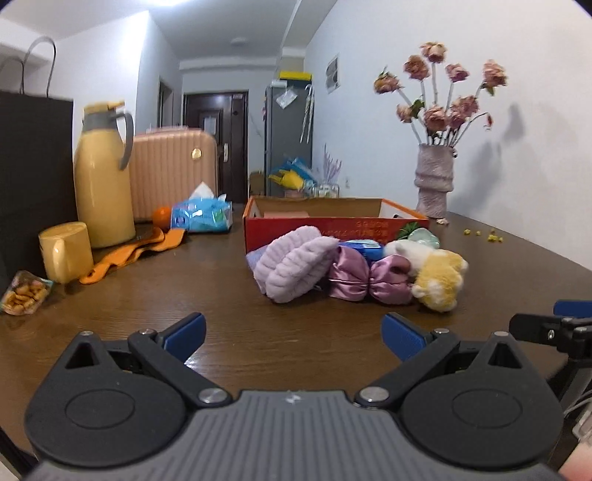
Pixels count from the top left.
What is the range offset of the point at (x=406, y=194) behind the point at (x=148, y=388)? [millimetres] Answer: 1301 millimeters.
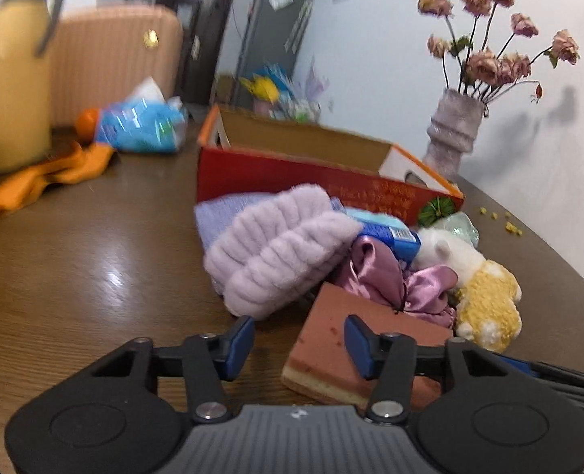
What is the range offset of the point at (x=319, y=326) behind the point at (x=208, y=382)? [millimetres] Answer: 93 millimeters.
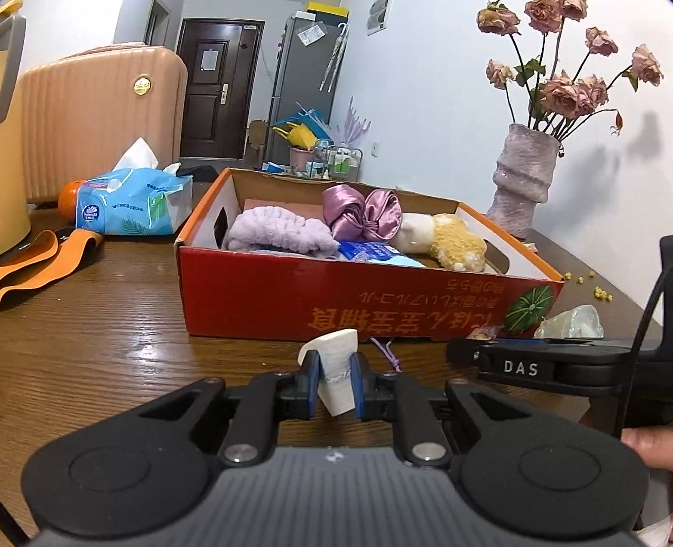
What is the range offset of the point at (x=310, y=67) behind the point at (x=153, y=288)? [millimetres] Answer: 2264 millimeters.
